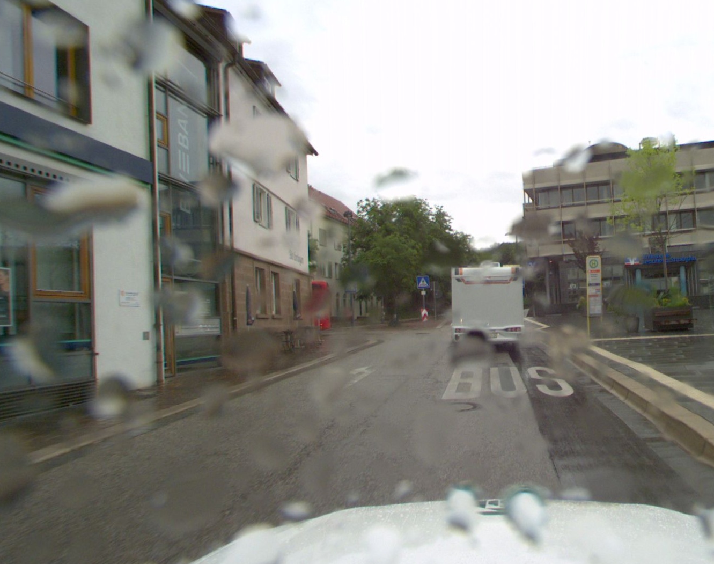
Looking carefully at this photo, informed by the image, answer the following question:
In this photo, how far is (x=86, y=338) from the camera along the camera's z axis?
1060 cm

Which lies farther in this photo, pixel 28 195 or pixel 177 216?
pixel 177 216

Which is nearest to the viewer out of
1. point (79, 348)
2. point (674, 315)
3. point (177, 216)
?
point (79, 348)

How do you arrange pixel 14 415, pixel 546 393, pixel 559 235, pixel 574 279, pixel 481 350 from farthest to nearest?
pixel 559 235 > pixel 574 279 > pixel 481 350 > pixel 14 415 > pixel 546 393

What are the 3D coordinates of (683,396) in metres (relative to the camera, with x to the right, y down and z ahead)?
(4.40, 1.54, 6.15)

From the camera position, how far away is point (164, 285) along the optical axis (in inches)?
519

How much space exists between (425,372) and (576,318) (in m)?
29.4

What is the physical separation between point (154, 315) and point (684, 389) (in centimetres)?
1014

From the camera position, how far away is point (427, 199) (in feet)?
188

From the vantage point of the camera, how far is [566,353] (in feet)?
44.1

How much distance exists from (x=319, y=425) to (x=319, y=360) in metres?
8.15

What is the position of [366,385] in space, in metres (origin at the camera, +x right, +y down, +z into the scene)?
(0.28, 1.98, 10.32)

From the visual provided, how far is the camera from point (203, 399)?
9.70 meters

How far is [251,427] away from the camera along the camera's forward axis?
7142 mm

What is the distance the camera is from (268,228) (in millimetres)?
19239

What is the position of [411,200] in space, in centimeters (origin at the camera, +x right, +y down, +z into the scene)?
(579, -795, 5260)

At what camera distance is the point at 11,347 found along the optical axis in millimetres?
9300

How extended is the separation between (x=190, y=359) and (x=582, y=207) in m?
42.7

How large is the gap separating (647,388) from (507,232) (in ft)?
89.0

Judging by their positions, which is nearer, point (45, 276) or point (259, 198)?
point (45, 276)

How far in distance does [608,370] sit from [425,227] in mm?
40495

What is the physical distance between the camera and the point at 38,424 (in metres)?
8.44
